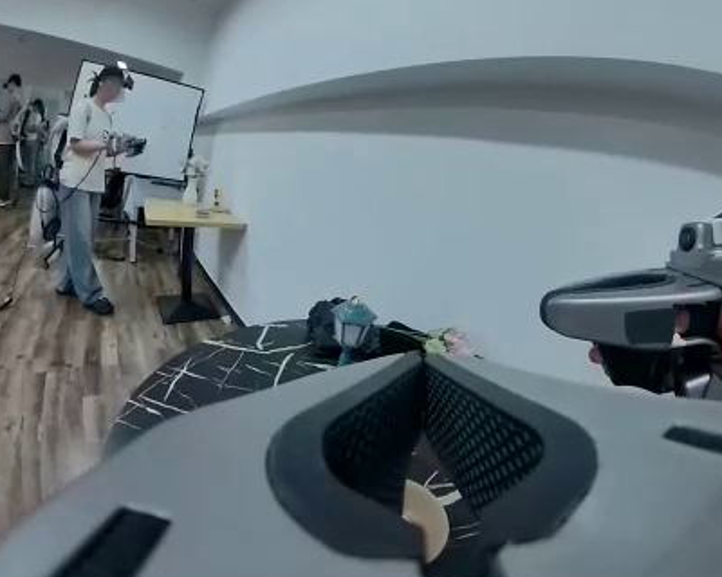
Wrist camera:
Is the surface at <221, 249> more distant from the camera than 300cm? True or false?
false
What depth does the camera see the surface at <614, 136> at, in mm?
387mm
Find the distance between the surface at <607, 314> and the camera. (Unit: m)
0.11m
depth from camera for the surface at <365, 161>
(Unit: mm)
938mm
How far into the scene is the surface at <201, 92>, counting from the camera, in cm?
201cm
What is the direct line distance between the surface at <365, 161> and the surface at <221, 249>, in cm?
161cm
